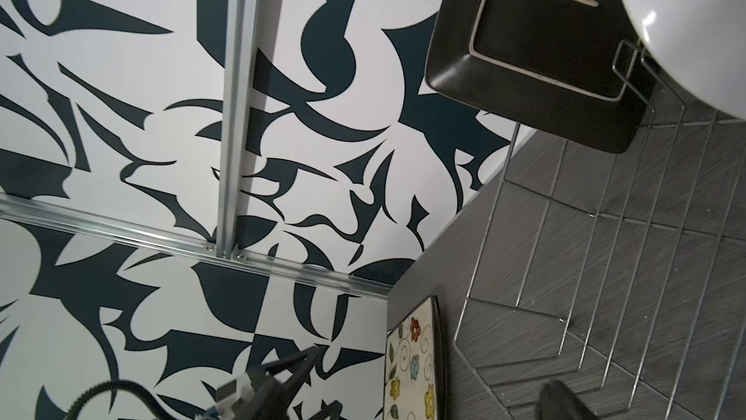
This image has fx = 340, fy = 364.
Question: How far sideways must you move the gripper to be aligned with the dish rack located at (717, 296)?
Answer: 223mm to the right

Question: what's the forward distance to the dish rack from the fingertips along the approach axis
Answer: About 130mm

